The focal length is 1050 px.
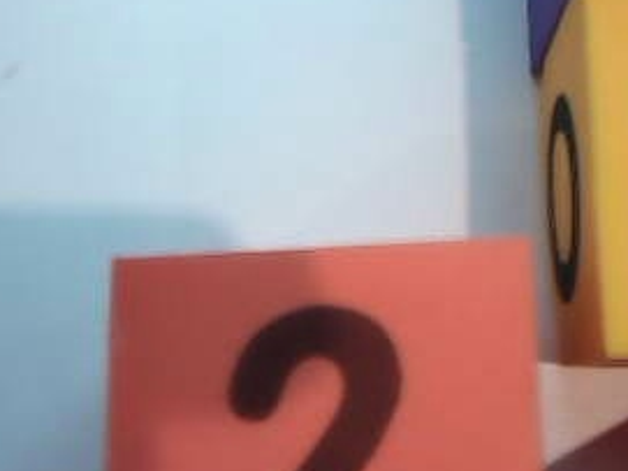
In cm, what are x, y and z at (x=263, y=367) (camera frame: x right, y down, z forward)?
(-0.6, 1.5, 12.5)

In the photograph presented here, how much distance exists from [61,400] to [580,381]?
8.3 centimetres

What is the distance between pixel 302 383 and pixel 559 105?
0.194 ft

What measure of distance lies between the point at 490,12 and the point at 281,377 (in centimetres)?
8.7

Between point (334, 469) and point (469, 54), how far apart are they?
86mm

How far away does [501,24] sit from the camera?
182 millimetres

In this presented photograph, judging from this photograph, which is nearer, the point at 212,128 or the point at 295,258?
the point at 295,258

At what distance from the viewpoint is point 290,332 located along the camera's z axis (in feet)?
0.412

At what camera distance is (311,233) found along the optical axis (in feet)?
0.586

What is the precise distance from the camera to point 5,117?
18.5 centimetres

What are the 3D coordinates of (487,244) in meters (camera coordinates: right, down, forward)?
(0.021, 0.001, 0.126)

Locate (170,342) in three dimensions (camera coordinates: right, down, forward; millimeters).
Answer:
(-16, 12, 127)

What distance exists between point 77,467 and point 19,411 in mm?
13

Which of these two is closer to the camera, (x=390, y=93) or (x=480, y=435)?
(x=480, y=435)

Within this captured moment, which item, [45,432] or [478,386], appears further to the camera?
[45,432]

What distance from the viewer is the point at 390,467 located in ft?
0.402

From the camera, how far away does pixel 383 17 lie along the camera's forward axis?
7.23 inches

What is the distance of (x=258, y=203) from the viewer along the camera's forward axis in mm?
180

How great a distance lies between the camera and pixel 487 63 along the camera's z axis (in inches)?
7.12

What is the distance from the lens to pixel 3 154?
18.4cm

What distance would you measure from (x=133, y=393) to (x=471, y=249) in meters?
0.042
